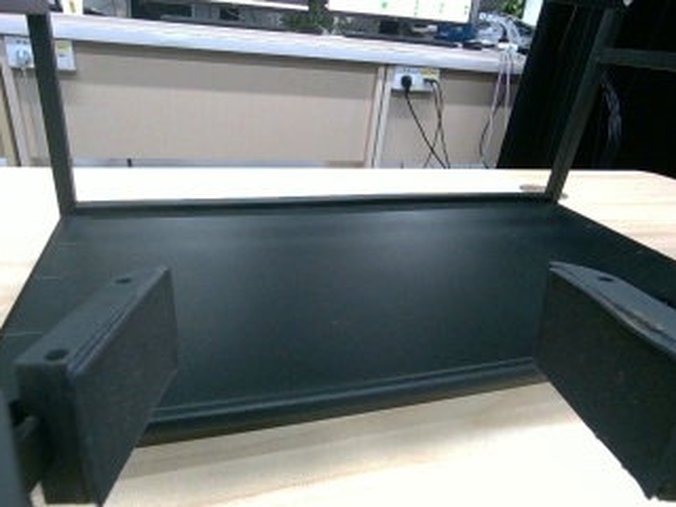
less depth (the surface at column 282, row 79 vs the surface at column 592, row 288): the surface at column 592, row 288
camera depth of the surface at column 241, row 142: 4.8 feet
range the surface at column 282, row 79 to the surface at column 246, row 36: 0.5 feet
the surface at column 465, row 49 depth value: 5.4 feet
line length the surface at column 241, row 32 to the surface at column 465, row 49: 2.6 feet
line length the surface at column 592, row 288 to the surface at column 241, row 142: 4.8 feet
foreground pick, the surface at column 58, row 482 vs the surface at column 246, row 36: the surface at column 58, row 482
